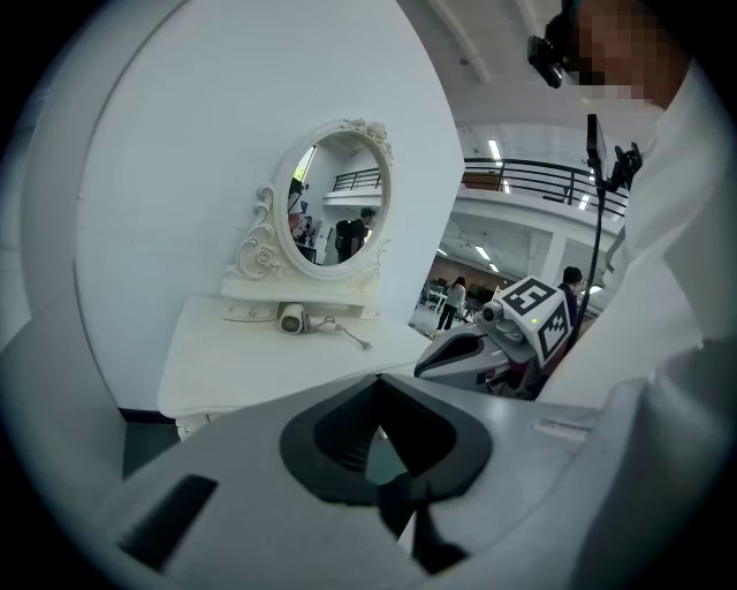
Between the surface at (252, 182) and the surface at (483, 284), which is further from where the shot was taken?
The surface at (483, 284)

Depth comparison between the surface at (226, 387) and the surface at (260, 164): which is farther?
The surface at (260, 164)

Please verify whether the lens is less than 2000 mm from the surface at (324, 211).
Yes

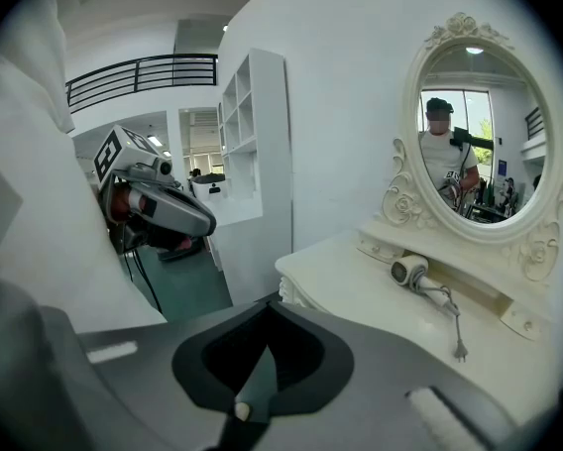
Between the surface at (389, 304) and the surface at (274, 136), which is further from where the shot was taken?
The surface at (274, 136)

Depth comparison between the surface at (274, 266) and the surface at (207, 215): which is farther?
The surface at (274, 266)

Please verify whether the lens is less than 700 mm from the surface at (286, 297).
Yes

